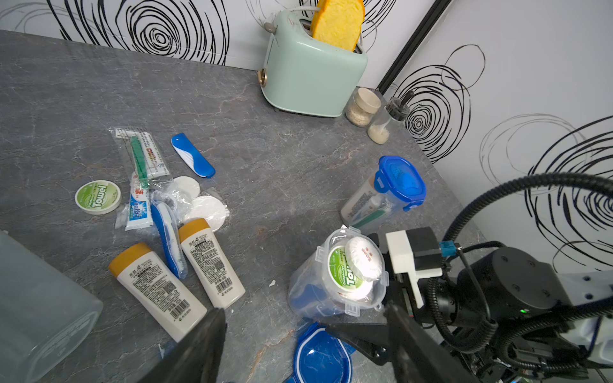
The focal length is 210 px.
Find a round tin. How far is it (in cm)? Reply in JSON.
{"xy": [97, 197], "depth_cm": 28.4}
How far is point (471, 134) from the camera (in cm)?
66.0
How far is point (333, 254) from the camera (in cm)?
22.7
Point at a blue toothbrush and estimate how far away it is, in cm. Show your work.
Location: (169, 239)
Edge pixels: (158, 201), (182, 278)
Size in the image = sqrt((182 - 158)^2 + (278 - 201)^2) = 81 px
Real size: about 10.3 cm
Distance from the camera = focal length * real size / size in the image = 210 * 10.3 / 81 = 26.7 cm
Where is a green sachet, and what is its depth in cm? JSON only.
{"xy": [140, 155], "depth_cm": 31.8}
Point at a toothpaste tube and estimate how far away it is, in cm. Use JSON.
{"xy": [138, 206], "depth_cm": 28.4}
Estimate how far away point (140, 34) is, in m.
0.467
